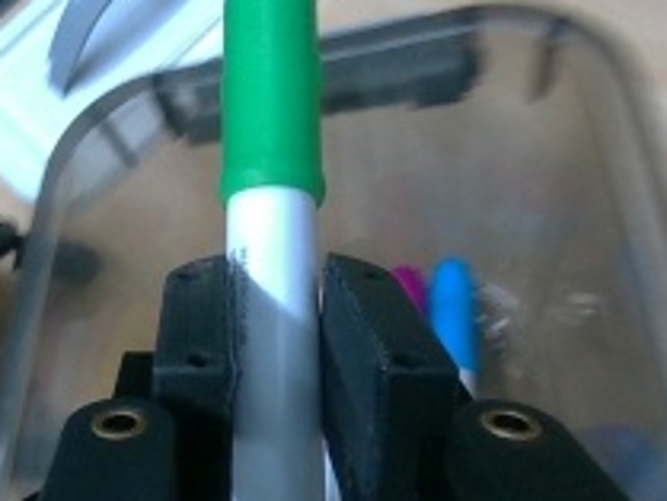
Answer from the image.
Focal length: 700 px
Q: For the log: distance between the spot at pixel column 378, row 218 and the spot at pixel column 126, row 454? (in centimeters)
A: approx. 26.3 cm
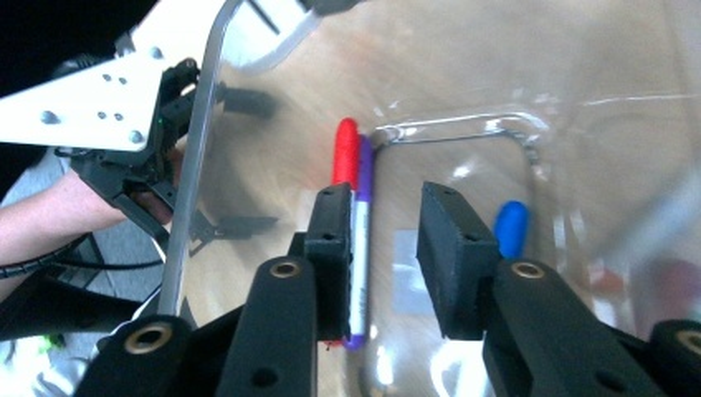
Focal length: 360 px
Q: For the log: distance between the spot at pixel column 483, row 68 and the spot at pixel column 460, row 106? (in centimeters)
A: approx. 3.0 cm
